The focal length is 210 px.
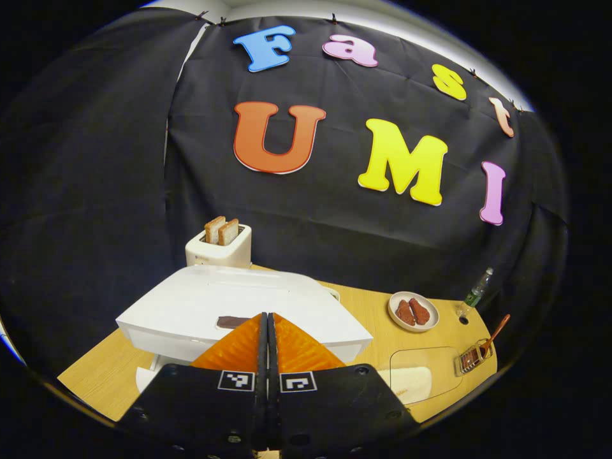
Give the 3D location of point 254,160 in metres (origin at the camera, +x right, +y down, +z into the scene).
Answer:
(-0.165, -0.262, 0.632)

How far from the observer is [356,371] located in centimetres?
6.4

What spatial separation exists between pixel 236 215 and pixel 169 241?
0.333 meters

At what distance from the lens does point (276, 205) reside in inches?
26.57

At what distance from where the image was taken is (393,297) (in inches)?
23.11

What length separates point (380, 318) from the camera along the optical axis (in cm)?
50.7

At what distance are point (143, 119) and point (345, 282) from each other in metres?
0.996

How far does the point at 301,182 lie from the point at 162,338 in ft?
2.023

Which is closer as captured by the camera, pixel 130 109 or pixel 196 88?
pixel 130 109

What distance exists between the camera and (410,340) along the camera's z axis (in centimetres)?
42.3

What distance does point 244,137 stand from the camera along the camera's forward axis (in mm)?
608

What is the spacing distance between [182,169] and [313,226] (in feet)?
1.796

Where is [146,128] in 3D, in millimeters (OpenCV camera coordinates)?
(-519, -401, 447)

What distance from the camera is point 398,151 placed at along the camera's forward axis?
60.7 cm

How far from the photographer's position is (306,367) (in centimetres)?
7.5

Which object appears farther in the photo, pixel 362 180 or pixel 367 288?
pixel 367 288

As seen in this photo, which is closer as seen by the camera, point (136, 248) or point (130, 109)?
point (130, 109)
